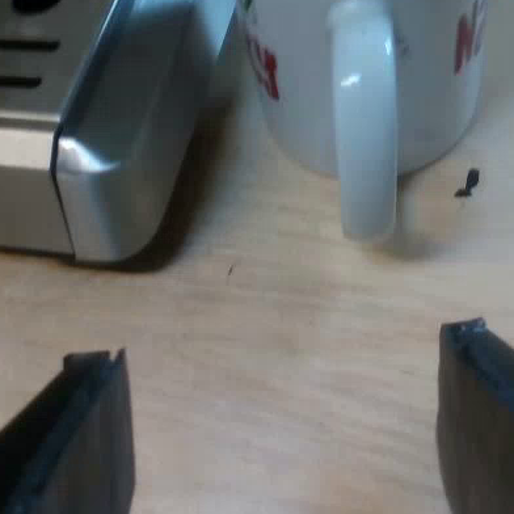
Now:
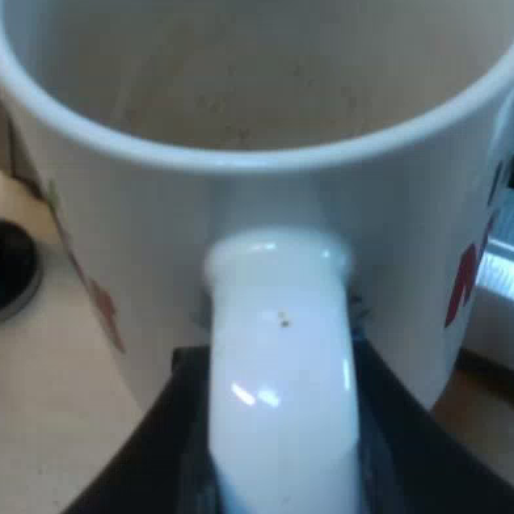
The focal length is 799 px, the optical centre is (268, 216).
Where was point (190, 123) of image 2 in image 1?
out of view
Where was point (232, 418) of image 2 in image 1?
moved
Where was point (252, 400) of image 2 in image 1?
moved
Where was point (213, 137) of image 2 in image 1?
out of view
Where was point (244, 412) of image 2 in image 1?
moved
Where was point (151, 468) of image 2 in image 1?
on the gripper
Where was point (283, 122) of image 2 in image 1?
out of view
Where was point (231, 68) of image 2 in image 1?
out of view
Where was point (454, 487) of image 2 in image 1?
on the gripper
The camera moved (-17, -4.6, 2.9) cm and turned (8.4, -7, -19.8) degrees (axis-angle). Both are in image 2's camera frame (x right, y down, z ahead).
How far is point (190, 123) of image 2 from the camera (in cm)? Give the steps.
In image 1: out of view, so can't triangulate
Depth ≈ 17.0 cm
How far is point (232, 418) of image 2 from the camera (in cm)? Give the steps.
In image 1: it moved, so can't triangulate
Depth ≈ 8.4 cm
